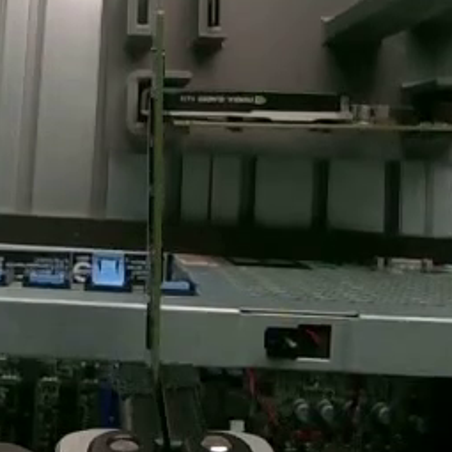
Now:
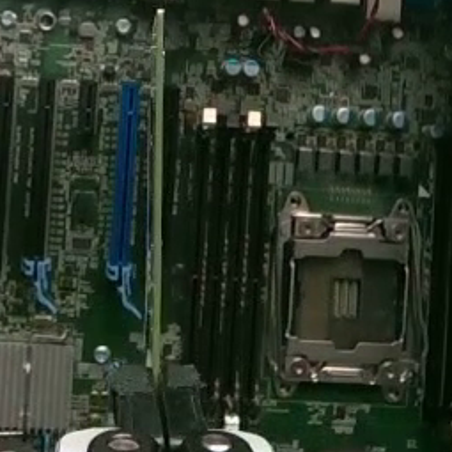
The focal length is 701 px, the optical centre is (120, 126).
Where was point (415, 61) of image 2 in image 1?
hidden
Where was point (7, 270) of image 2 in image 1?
out of view
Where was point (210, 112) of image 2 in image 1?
hidden
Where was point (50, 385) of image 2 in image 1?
out of view
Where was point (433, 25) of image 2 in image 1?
hidden
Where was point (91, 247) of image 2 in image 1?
out of view
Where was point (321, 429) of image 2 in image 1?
out of view
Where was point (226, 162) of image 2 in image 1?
out of view
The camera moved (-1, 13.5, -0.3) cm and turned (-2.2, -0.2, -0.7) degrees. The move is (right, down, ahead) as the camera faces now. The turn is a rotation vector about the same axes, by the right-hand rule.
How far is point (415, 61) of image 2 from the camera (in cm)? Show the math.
Same point in image 1: hidden, so can't triangulate
Estimated depth ≈ 35.9 cm
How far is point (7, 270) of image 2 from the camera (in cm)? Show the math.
Same point in image 1: out of view, so can't triangulate
Estimated depth ≈ 34.9 cm
